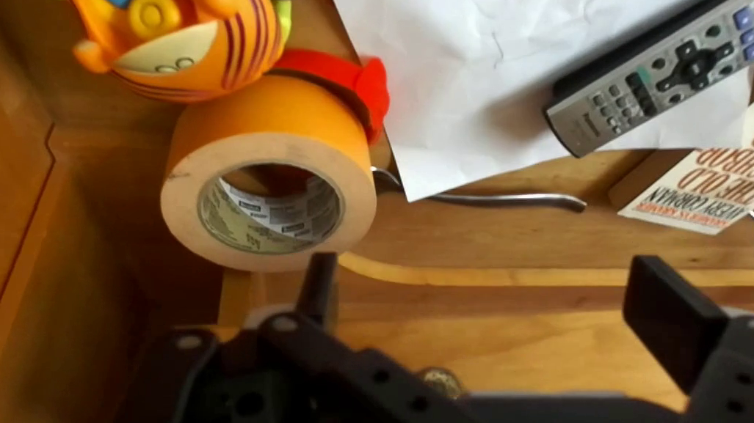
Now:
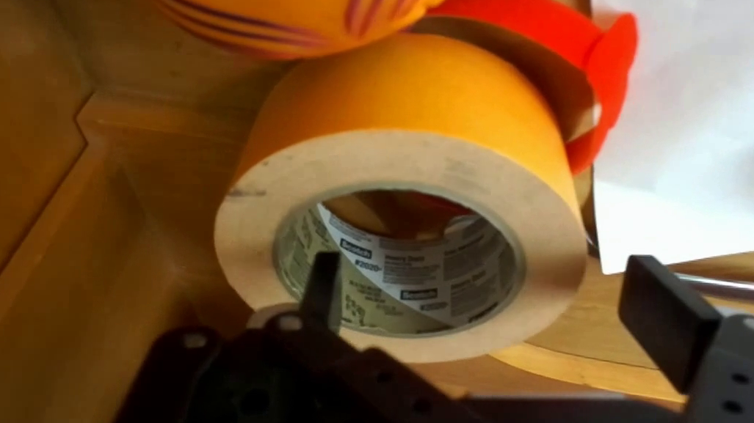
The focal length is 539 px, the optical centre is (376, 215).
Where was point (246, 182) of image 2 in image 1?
[177, 169]
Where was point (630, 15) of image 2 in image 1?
[376, 58]
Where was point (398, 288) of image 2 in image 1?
[280, 226]
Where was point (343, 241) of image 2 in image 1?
[241, 202]
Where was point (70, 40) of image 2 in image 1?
[39, 93]
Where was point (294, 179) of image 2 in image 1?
[205, 164]
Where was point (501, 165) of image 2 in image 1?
[315, 144]
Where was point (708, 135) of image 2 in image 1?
[440, 113]
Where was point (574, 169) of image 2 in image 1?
[370, 141]
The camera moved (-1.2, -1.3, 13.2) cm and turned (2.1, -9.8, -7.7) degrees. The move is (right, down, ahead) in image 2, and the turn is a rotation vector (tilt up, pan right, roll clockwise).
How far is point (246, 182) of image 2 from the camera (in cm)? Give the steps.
Same point in image 1: (177, 169)
Lens distortion: small
Without the rotation = (177, 169) rotated by (-2.1, 9.8, 7.7) degrees = (283, 171)
Disparity in x = 283 - 246 = 37 px
Pixels from centre = 283 - 376 = -93 px
Depth = (focal length · move right - pixels from centre · move ahead) / disparity = (539 · (-1.2) - (-93) · 13.2) / 37 = (-646.8 - (-1227.6)) / 37 = 580.8 / 37 = 15.7 cm
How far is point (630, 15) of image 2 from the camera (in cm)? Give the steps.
Same point in image 1: (376, 58)
Lens distortion: small
Without the rotation = (376, 58) rotated by (-2.1, 9.8, 7.7) degrees = (488, 84)
Disparity in x = 488 - 630 = -142 px
Pixels from centre = 488 - 376 = 112 px
Depth = (focal length · move right - pixels from centre · move ahead) / disparity = (539 · (-1.2) - 112 · 13.2) / (-142) = (-646.8 - 1478.4) / (-142) = -2125.2 / (-142) = 15.0 cm
